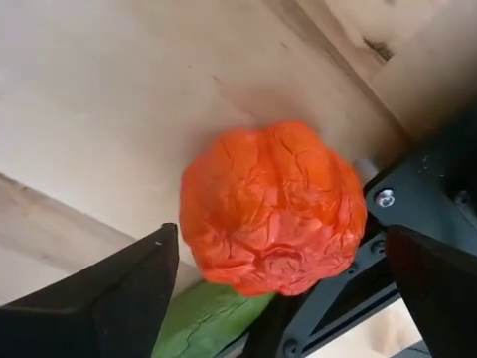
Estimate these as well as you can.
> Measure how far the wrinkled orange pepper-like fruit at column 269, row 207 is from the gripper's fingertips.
0.4 inches.
